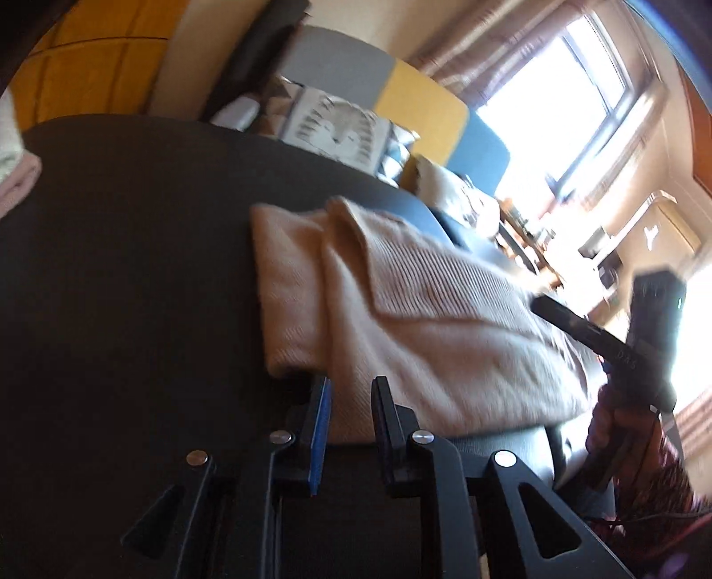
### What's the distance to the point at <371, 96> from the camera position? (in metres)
Roughly 0.716 metres.

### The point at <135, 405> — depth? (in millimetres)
Depth: 99 millimetres.

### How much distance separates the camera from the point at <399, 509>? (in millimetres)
Somewhere near 129 millimetres.

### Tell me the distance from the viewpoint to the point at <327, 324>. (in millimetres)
Depth: 161 millimetres.

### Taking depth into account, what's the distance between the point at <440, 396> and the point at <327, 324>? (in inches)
Approximately 3.4 inches.

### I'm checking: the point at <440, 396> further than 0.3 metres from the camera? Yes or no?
no

